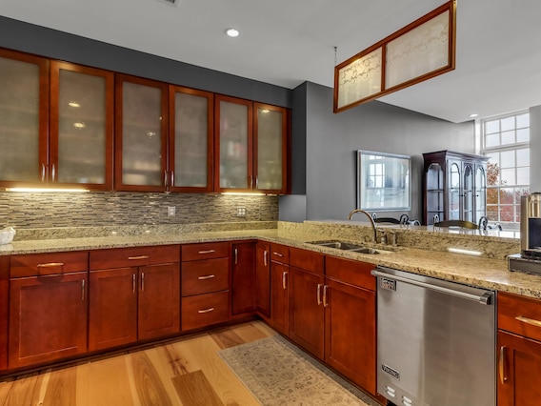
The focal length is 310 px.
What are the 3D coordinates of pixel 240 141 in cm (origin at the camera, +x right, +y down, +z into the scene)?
(-34, -71, 354)

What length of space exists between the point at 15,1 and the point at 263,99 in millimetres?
2286

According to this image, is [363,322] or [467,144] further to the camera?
[467,144]

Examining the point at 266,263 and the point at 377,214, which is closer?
the point at 266,263

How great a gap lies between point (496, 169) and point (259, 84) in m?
5.27

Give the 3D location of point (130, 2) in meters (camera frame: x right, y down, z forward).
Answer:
(-1.03, -1.47, 2.26)

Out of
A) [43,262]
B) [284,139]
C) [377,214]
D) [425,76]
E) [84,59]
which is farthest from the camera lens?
[377,214]

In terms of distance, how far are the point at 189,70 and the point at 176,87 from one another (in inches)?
9.5

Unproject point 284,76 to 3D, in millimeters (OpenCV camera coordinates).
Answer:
(161, -1456, 3547)

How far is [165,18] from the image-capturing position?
246 cm

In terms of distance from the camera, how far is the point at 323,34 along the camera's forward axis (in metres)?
2.68

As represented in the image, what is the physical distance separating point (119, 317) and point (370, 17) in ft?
10.4

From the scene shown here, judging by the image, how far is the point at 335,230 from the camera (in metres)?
3.02

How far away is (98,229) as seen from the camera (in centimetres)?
300

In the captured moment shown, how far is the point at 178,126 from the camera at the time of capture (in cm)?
318

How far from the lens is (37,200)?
110 inches

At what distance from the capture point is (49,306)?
230cm

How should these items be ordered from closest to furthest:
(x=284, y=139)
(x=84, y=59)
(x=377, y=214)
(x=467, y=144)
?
1. (x=84, y=59)
2. (x=284, y=139)
3. (x=377, y=214)
4. (x=467, y=144)

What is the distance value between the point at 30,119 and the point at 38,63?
47cm

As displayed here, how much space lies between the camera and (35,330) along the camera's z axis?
226cm

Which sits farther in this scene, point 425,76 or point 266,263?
point 266,263

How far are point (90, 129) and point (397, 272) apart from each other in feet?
9.11

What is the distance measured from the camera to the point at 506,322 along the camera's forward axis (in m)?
1.32
